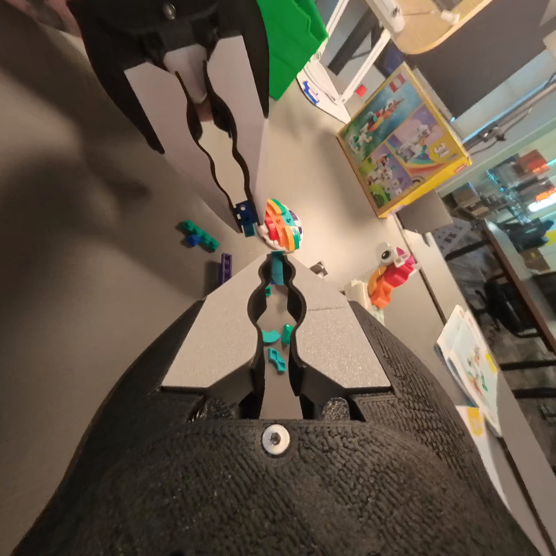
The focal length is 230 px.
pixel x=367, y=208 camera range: 0.41 meters
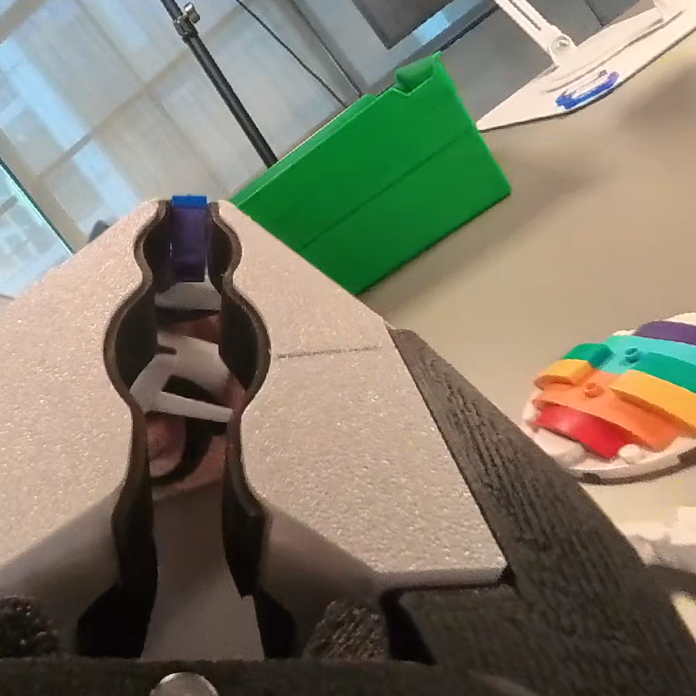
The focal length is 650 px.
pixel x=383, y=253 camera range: 0.45 meters
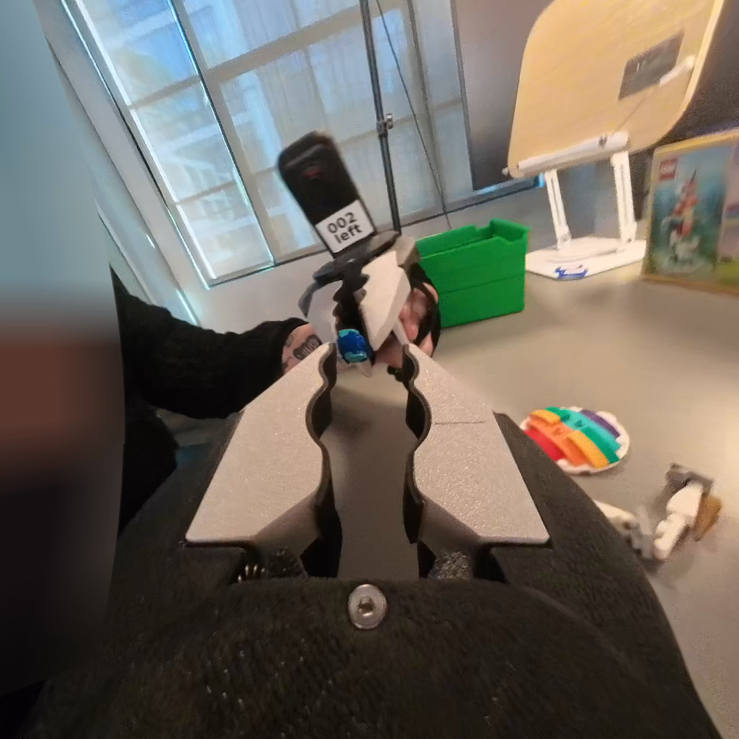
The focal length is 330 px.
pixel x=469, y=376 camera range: 0.34 meters
